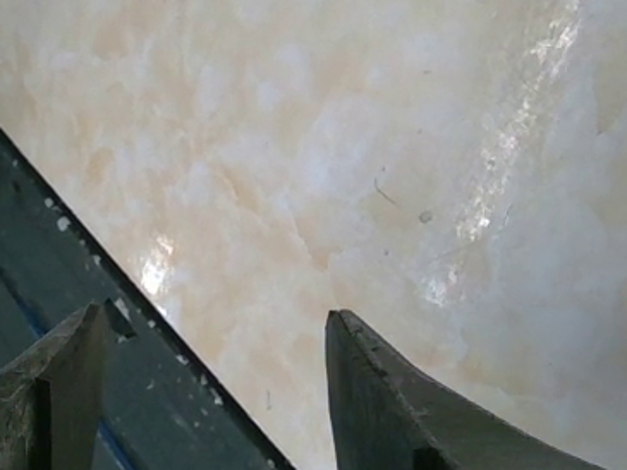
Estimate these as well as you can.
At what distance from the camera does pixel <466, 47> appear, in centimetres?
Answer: 18.2
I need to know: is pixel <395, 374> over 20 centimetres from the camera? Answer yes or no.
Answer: no
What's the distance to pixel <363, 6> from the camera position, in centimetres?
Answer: 20.4
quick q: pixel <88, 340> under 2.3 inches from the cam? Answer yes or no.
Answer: no
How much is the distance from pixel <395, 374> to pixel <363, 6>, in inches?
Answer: 5.0
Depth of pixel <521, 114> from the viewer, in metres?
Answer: 0.173
